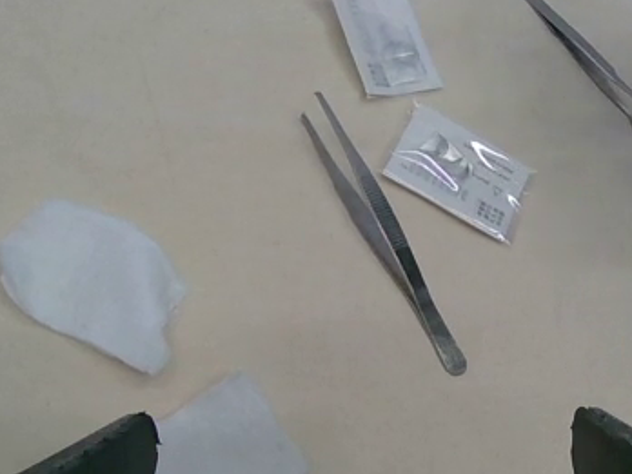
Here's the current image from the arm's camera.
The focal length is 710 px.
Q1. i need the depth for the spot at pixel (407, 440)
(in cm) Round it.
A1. 26 cm

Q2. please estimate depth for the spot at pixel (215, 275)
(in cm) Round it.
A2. 28 cm

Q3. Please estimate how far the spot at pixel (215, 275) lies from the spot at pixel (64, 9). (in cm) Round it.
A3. 14 cm

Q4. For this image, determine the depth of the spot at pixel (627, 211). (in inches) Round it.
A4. 14 in

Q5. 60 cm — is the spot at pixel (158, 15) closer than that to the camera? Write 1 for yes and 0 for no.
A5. 1

